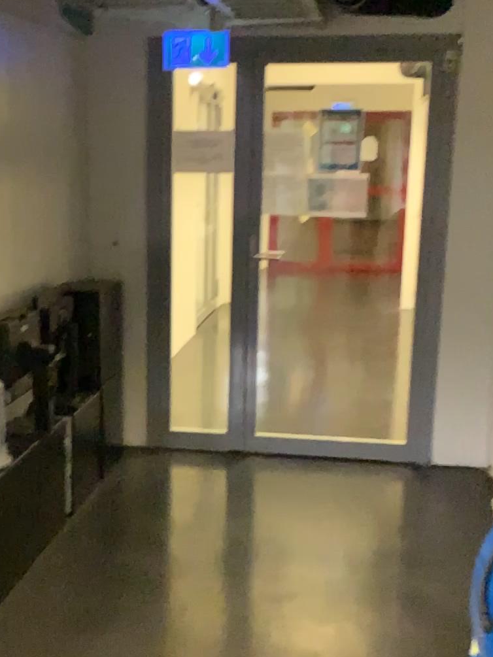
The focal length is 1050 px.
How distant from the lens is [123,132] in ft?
16.2

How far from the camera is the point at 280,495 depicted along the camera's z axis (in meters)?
4.85

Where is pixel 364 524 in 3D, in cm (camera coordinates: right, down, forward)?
(50, 84, 447)

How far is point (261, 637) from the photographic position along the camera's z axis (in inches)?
135

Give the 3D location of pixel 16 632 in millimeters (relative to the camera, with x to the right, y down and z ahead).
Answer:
(-755, 997, 3367)

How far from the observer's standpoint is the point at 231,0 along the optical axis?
410cm

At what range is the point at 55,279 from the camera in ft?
15.9

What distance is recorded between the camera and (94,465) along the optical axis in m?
4.91

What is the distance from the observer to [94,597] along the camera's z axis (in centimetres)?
365

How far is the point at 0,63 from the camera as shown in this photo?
404 cm

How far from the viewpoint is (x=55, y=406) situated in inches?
175

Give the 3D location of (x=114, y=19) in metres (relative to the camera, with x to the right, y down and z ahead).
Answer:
(-0.59, -1.37, 4.71)
